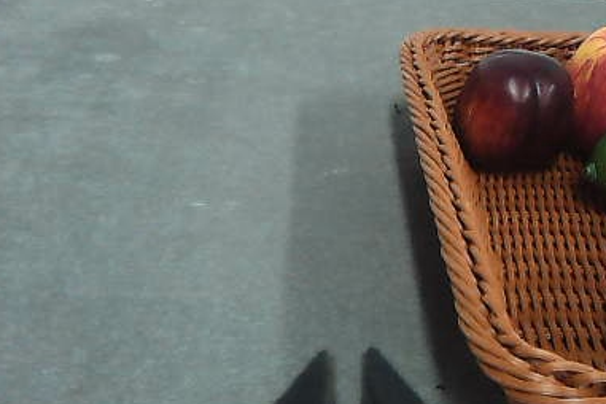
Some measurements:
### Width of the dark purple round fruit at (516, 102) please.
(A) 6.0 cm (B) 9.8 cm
A

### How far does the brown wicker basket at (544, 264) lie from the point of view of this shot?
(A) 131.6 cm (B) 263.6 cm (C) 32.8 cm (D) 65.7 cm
C

